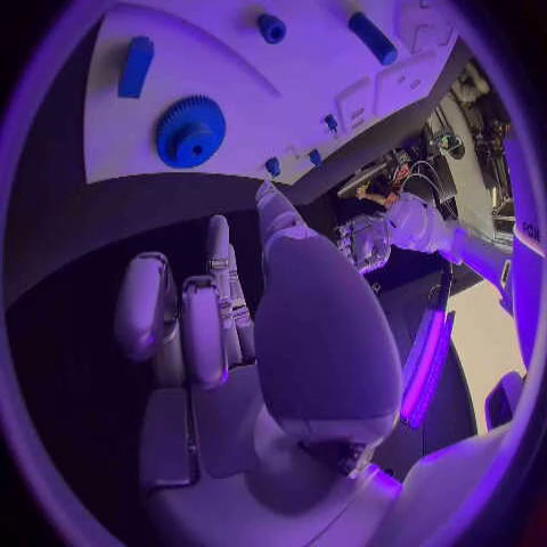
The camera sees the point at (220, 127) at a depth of 0.105 m.
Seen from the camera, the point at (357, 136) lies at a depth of 0.247 m.
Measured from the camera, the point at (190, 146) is 0.098 m away.
